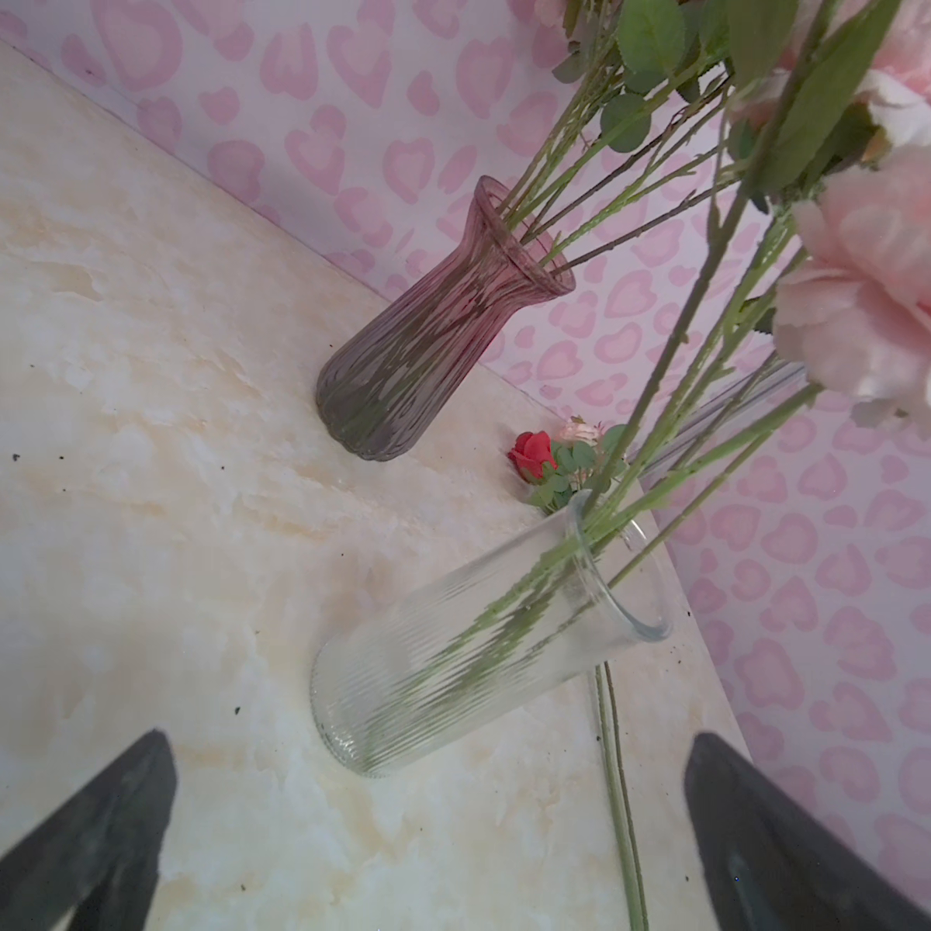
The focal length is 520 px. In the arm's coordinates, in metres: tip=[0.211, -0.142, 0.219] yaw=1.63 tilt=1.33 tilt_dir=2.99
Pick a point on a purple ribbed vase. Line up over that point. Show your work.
Purple ribbed vase: pixel (426, 354)
Where the gripper would land: (77, 910)
Gap right in the image ≈ 0.084 m
Gap up in the image ≈ 0.307 m
Image right, in the arm's axes = (cos(yaw), sin(yaw)) = (cos(1.63), sin(1.63)) = (-0.059, 0.998)
Image up, in the arm's axes = (-sin(yaw), cos(yaw)) = (-0.998, -0.059)
Move = gap right * image right + gap up * image up = 0.084 * (-0.059, 0.998) + 0.307 * (-0.998, -0.059) = (-0.311, 0.066) m
Goal = tip + move = (0.211, -0.142) + (-0.311, 0.066) = (-0.100, -0.076) m
Length of the move = sqrt((-0.311)^2 + 0.066^2) = 0.318 m
Lined up to begin with (within 0.02 m)? 0.318 >= 0.02, so no
